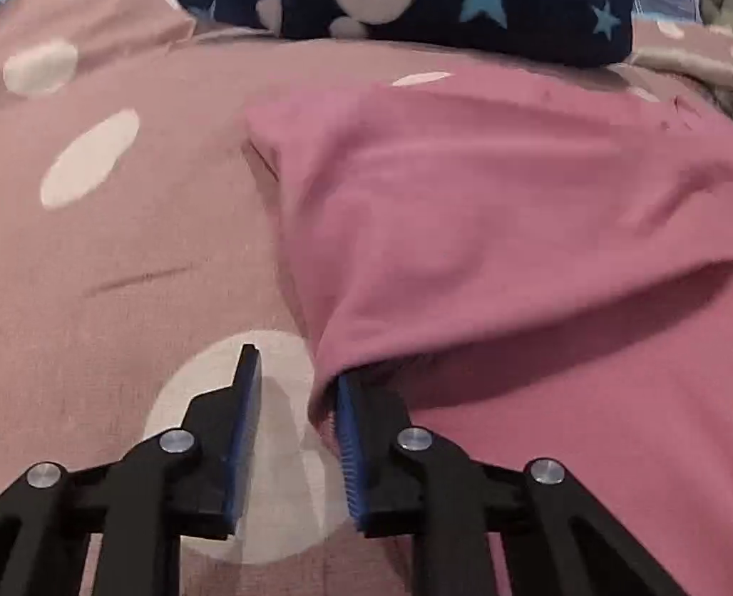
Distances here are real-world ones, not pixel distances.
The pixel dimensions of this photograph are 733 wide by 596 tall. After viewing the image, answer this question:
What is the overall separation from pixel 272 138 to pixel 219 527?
15.3 centimetres

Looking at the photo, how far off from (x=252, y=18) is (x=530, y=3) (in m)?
0.206

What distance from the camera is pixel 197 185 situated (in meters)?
0.170

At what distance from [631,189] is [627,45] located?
0.160m

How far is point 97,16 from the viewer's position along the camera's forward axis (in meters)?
0.294

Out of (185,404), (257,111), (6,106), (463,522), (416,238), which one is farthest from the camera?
(6,106)

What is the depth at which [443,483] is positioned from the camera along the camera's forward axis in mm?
72

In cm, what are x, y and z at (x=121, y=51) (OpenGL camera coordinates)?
(-20.7, 21.1, -29.0)

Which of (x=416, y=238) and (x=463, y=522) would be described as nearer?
(x=463, y=522)

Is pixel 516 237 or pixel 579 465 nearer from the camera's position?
pixel 579 465

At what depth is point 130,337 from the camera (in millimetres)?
129

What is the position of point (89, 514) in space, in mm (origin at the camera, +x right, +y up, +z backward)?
(-46, -40, -58)

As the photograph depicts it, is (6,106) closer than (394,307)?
No

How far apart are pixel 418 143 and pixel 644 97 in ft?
0.735

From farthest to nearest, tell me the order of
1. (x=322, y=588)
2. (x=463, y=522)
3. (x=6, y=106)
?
(x=6, y=106), (x=322, y=588), (x=463, y=522)

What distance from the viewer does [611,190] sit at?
0.610 feet

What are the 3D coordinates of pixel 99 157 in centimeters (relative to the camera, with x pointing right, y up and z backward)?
(-13.6, 7.1, -18.6)

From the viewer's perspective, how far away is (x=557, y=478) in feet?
0.242

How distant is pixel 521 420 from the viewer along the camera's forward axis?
12.1 centimetres

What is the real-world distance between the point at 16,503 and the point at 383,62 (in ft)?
0.895

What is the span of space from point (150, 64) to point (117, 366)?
0.243 m

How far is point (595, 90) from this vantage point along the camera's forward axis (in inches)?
9.97

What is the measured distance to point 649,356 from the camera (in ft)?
0.446
